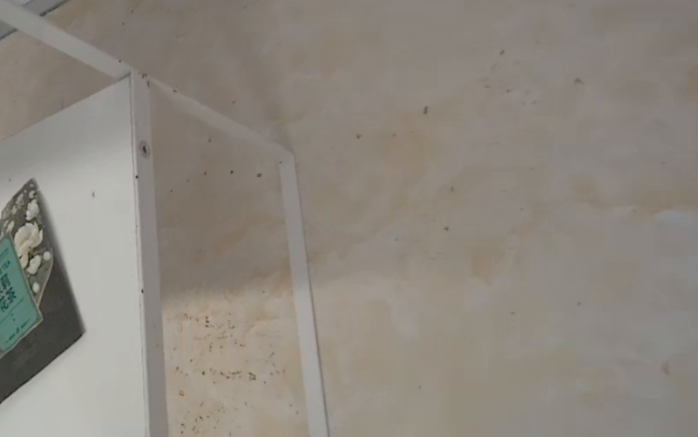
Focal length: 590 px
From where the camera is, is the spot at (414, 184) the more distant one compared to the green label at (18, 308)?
yes
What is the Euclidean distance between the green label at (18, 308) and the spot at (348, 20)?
around 26 centimetres
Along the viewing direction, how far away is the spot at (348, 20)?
around 40 centimetres
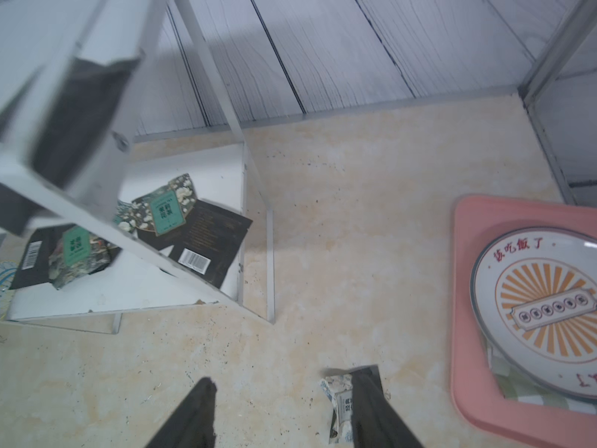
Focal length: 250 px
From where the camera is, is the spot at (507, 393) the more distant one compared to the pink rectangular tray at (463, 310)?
no
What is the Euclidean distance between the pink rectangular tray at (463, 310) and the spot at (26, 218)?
around 44 centimetres
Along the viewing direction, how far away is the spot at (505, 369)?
around 31 centimetres
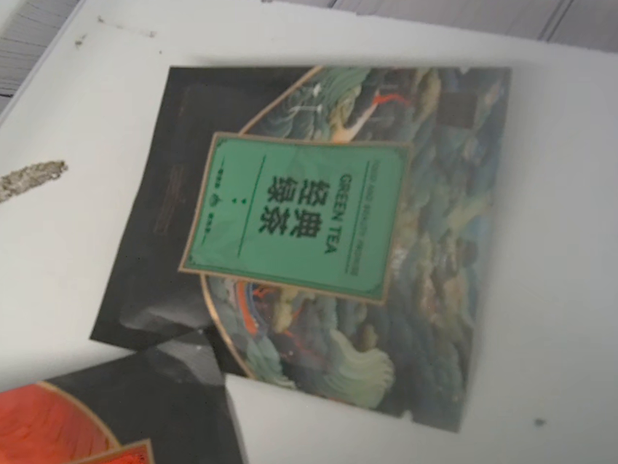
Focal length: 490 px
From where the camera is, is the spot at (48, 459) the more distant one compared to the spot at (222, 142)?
no
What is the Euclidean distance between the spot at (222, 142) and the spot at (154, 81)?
around 4 centimetres
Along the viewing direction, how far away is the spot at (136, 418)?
around 10 centimetres
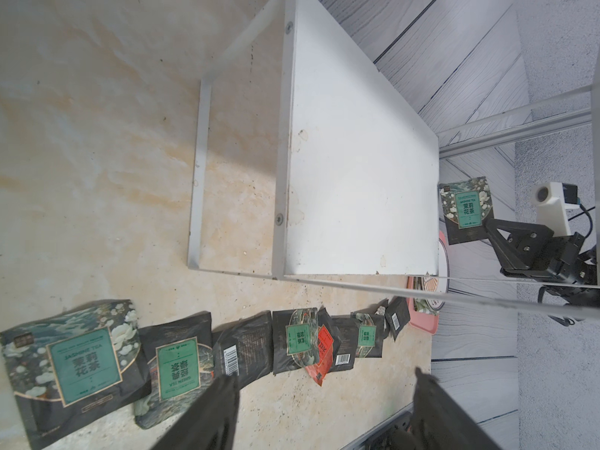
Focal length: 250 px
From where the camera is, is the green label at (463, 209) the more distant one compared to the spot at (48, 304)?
yes
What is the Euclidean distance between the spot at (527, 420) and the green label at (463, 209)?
around 63 centimetres
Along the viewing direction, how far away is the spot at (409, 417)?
around 56 centimetres
